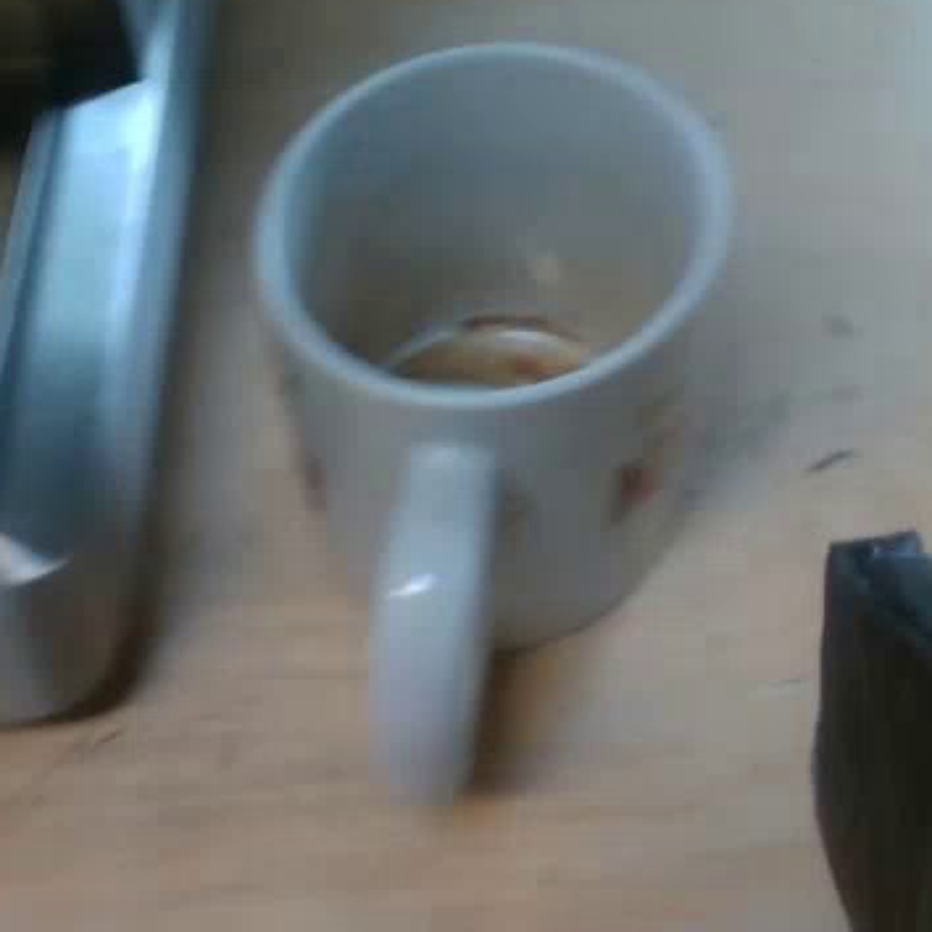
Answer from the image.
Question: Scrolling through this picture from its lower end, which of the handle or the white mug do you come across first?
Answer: the handle

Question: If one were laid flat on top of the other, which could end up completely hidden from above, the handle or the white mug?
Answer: the handle

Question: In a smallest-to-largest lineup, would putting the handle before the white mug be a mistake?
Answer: no

